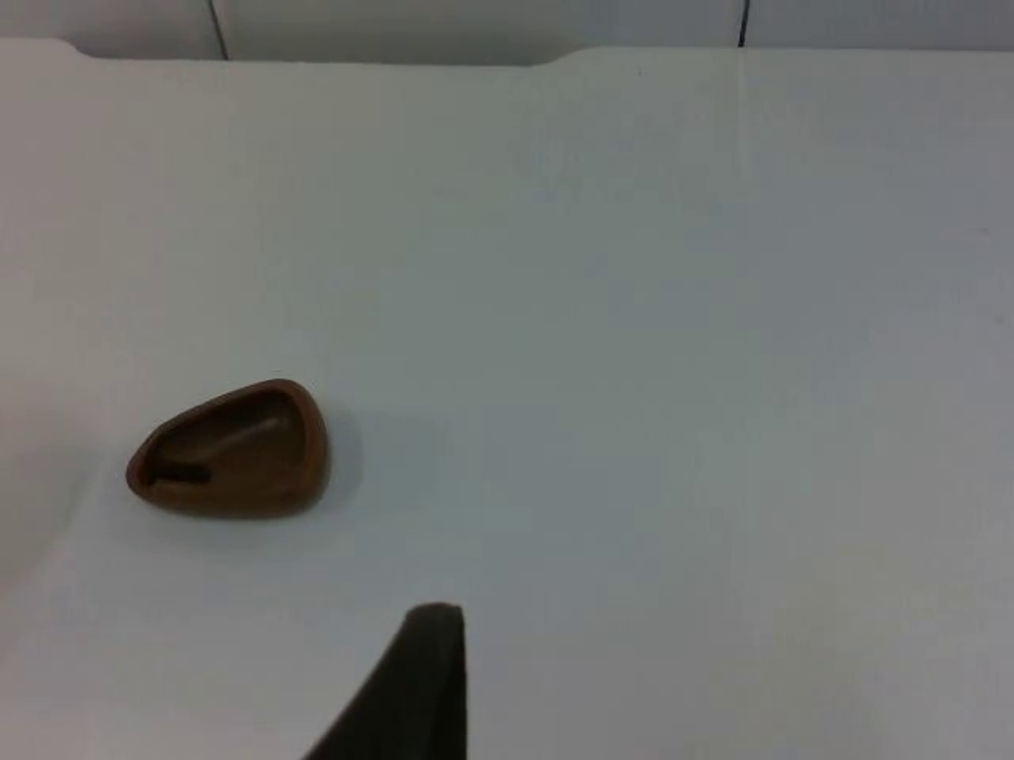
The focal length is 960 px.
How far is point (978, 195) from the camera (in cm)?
60.0
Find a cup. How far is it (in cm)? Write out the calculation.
Location: (232, 450)
Endpoints: (136, 495), (327, 431)
Span in pixels = √((327 − 136)² + (495 − 431)²) = 201 px
Physical span ≈ 9.2 cm
Depth = focal length × physical span / span in pixels = 960 × 9.2 / 201 = 43.9 cm
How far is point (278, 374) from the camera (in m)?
0.525
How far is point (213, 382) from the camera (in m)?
0.524
